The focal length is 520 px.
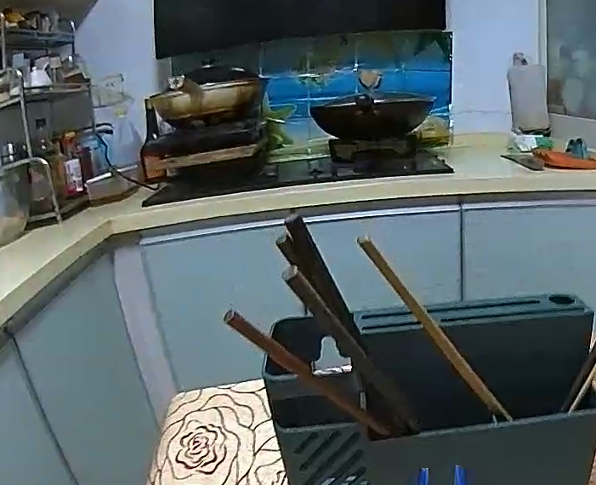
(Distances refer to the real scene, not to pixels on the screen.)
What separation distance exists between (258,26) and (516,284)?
3.348ft

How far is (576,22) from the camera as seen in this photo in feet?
4.078

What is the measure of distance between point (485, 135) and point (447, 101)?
0.557 feet

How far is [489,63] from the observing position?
1543 mm

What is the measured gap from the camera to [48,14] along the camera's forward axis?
1.351 metres

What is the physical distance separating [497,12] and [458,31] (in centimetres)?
14.6

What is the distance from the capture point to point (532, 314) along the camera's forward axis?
0.307 metres

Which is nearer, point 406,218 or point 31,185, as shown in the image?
point 406,218

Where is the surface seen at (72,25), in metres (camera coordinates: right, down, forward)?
(-0.777, -0.736, 1.523)

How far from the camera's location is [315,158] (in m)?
1.460

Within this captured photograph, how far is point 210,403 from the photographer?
0.567m

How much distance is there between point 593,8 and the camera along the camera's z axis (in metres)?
1.131

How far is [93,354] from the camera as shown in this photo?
3.416ft

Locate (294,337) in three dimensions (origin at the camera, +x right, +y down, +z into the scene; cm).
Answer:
(-0.3, 6.3, 35.1)

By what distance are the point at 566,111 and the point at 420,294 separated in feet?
2.455

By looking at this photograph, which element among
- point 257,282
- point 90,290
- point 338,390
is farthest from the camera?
point 257,282

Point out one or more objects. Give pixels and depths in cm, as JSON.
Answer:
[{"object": "dark grey utensil holder", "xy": [486, 469], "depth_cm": 29.0}]

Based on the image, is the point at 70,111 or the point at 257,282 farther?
the point at 70,111
